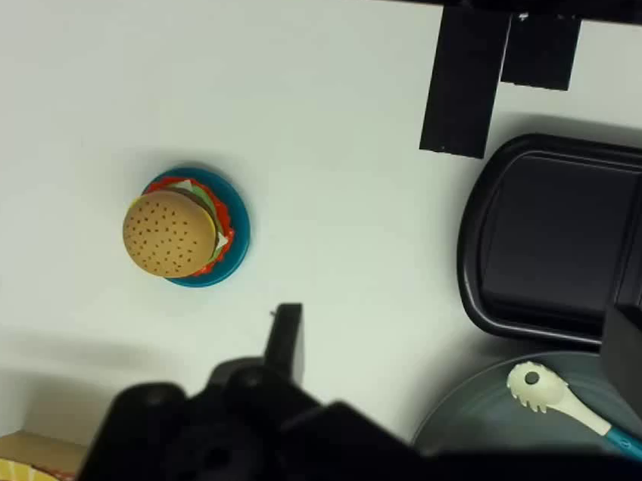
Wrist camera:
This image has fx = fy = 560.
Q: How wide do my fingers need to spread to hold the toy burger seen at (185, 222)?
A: 9.5 cm
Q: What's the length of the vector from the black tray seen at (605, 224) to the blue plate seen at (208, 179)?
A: 31.4 cm
